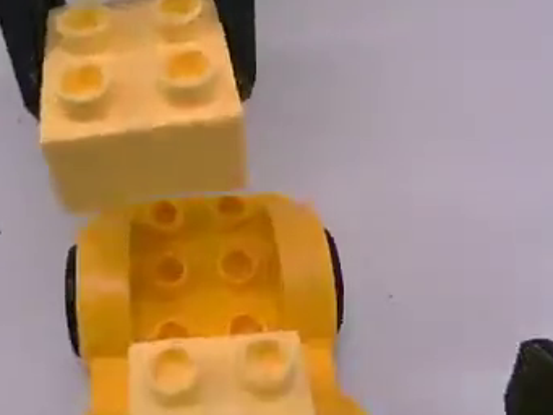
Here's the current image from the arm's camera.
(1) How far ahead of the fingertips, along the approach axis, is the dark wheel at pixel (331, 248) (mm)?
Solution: 54 mm
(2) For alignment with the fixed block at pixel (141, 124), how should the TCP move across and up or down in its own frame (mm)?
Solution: Left 11 mm; up 33 mm
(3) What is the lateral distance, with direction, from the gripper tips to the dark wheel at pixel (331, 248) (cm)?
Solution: Right 2.8 cm
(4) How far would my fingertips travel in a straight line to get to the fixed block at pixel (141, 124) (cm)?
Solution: 4.0 cm
